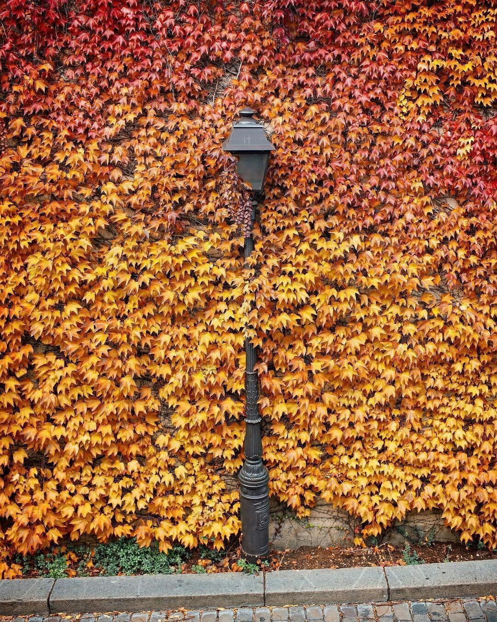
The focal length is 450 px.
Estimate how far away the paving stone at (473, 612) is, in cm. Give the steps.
Edge pixels: (463, 602), (485, 621)
Actual size ~ 25.6 cm
Size in the image = sqrt((485 - 463)**2 + (621 - 602)**2) = 29 px
Depth = focal length * actual size / size in the image = 450 * 25.6 / 29 = 397.2 cm
